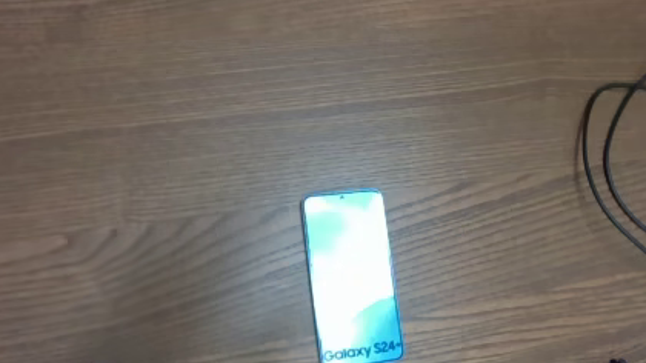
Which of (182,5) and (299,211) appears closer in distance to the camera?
(299,211)

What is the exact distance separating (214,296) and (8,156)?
209 mm

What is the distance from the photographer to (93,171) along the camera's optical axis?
45.1 centimetres

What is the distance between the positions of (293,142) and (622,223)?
357mm

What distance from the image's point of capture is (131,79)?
1.564 feet

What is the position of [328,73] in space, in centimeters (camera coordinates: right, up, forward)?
(0.7, 10.6, 50.4)

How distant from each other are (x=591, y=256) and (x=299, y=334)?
310 millimetres

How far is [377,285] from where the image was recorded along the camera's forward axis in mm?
449

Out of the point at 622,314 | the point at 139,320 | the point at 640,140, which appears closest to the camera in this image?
the point at 139,320

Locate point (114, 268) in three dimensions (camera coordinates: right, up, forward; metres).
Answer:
(-0.175, -0.074, 0.433)

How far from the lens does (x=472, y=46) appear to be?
0.534 meters

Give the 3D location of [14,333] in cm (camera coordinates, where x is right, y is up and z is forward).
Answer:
(-24.6, -12.2, 41.1)

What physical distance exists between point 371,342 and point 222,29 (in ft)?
1.069

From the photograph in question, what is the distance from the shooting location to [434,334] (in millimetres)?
452

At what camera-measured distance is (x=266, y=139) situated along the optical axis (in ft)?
1.569

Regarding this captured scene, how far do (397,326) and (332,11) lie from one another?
0.319m

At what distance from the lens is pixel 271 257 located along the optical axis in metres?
0.451

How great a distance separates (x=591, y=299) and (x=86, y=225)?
0.482m

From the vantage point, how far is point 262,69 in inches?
19.50

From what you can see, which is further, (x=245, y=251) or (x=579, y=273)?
(x=579, y=273)

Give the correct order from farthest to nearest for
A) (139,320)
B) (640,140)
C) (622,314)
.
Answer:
(640,140) → (622,314) → (139,320)

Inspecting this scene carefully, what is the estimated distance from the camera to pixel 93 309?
0.422 metres

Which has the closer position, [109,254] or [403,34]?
[109,254]
